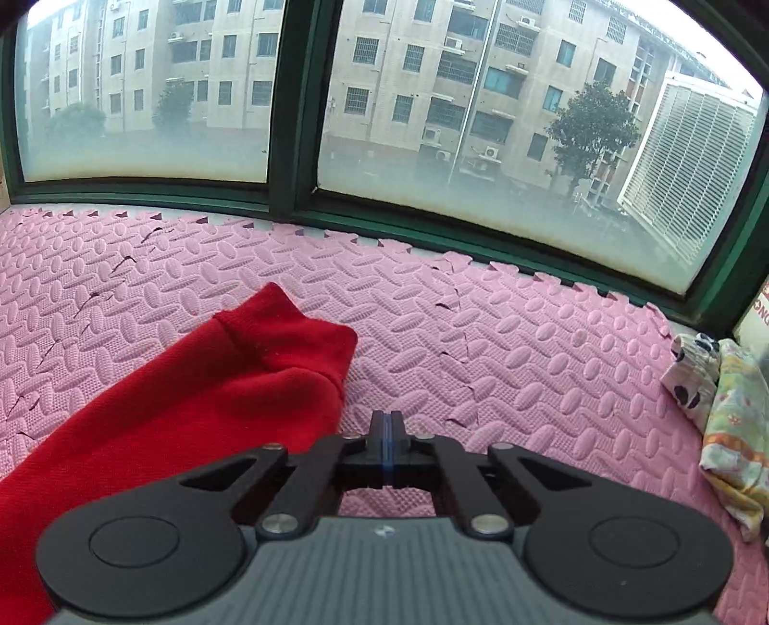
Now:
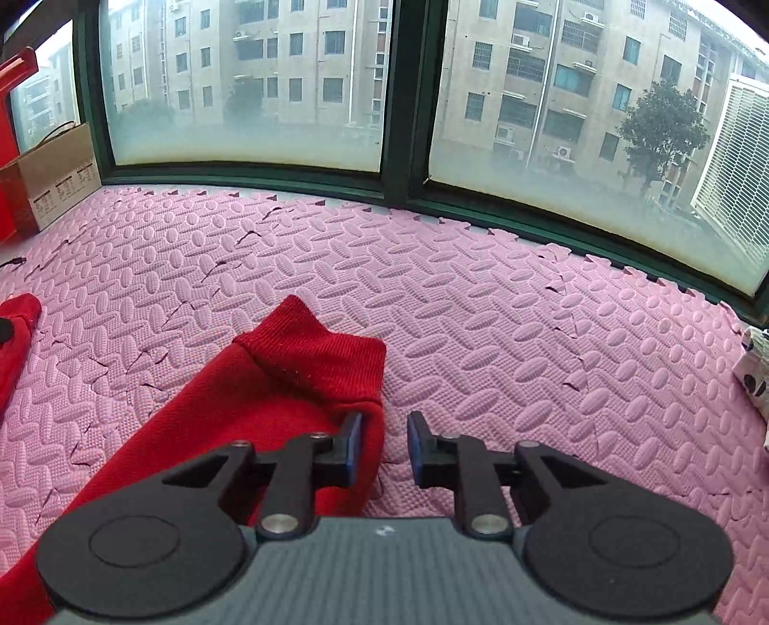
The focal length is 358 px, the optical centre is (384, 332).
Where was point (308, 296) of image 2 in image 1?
[168, 330]
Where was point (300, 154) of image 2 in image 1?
[190, 167]
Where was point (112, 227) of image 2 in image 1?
[8, 254]
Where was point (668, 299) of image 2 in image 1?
[585, 306]
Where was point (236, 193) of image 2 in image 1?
[123, 213]
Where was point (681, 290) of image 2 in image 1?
[601, 294]
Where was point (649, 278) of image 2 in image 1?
[564, 283]
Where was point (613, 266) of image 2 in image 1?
[522, 272]
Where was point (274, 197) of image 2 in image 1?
[159, 216]
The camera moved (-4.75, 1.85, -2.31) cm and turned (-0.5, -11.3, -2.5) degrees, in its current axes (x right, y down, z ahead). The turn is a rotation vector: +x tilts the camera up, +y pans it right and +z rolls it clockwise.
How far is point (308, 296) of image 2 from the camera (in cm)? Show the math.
Same point in image 1: (168, 330)
Lens distortion: too large to triangulate
Depth by eye ≈ 26.5 cm
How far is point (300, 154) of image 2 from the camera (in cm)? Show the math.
Same point in image 1: (190, 167)
Lens distortion: too large to triangulate
Depth by eye ≈ 43.8 cm
